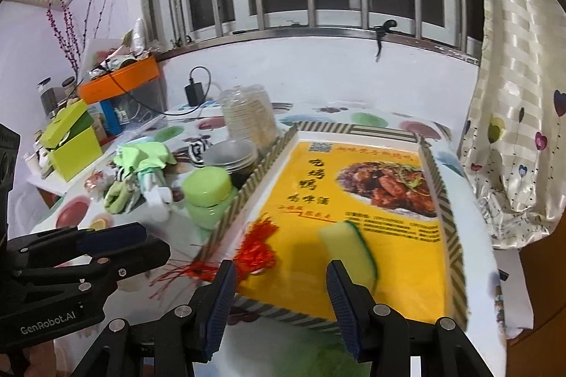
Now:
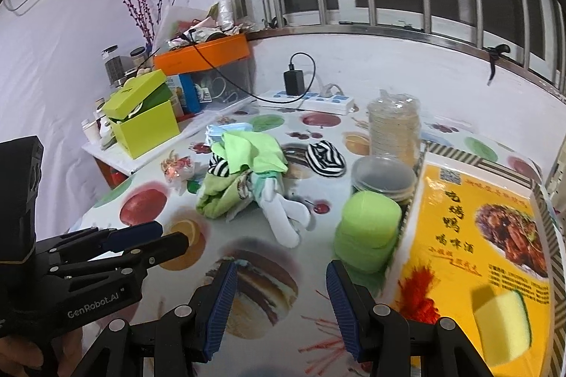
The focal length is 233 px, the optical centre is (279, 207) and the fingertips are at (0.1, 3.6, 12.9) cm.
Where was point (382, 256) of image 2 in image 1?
[218, 214]
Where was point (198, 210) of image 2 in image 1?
[106, 209]
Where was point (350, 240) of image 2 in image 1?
[196, 208]
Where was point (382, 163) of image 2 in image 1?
[229, 144]
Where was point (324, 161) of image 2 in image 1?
[200, 155]
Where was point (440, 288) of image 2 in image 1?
[279, 235]
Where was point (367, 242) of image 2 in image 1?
[203, 205]
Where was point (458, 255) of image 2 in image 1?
[309, 208]
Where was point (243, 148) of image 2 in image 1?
[133, 155]
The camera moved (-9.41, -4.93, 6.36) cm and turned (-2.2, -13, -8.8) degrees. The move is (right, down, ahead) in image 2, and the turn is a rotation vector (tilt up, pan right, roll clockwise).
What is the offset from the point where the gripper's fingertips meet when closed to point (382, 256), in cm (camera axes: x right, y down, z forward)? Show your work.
Same point in image 1: (218, 214)
Lens distortion: too large to triangulate
Depth by eye ≈ 17.7 cm
Right of the camera ≈ 8.5 cm
Down from the camera ≈ 4.1 cm
Offset = (right, down, depth) - fingertips = (8.5, 4.1, 17.7) - (0.1, 3.6, 12.9) = (8.4, 0.5, 4.8) cm
Between the fingers? no
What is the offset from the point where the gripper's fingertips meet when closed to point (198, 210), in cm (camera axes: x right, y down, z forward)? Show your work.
Same point in image 1: (106, 209)
Lens distortion: too large to triangulate
Depth by eye ≈ 27.9 cm
Right of the camera ≈ -10.2 cm
Down from the camera ≈ 0.3 cm
Offset = (right, down, depth) - fingertips = (-10.2, 0.3, 27.9) - (0.1, 3.6, 12.9) = (-10.3, -3.3, 15.0) cm
Between the fingers? no
